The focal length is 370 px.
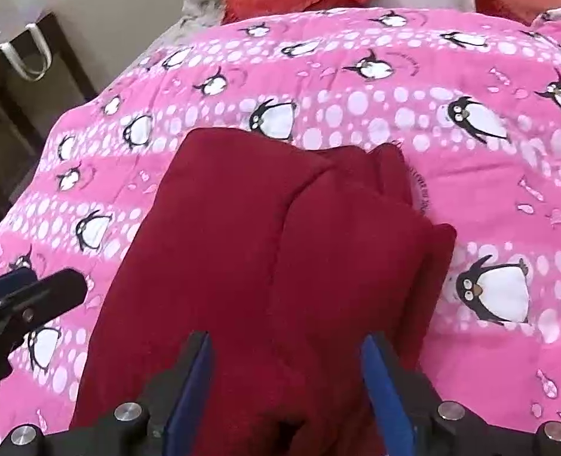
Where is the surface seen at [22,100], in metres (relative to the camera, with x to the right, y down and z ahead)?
(-1.656, -0.849, 1.859)

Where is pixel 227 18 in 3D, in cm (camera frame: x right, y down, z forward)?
(-13.3, -52.7, 81.8)

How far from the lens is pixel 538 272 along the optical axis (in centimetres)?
19.9

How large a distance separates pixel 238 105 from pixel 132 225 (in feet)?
0.541

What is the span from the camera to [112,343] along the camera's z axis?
21.2cm

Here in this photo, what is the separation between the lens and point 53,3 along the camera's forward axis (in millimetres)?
1319

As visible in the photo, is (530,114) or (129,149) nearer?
(530,114)

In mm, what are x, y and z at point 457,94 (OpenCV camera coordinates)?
(147, -113, 271)

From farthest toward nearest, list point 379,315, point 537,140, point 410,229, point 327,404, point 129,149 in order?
point 129,149
point 537,140
point 410,229
point 379,315
point 327,404

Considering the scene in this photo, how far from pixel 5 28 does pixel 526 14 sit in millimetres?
2087

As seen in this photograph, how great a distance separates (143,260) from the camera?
9.40 inches

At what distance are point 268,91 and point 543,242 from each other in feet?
0.950

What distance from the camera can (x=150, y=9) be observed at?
1320 millimetres

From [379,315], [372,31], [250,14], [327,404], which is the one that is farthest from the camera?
[250,14]

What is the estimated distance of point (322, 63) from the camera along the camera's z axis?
0.358 m

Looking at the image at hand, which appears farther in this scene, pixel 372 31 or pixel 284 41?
pixel 284 41

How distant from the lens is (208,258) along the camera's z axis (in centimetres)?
21.9

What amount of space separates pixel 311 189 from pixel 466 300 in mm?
119

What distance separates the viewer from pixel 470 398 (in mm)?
172

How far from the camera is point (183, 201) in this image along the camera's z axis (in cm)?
25.8

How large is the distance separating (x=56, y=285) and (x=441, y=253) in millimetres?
197

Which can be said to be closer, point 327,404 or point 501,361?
point 327,404

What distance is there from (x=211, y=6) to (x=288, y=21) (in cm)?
60.7
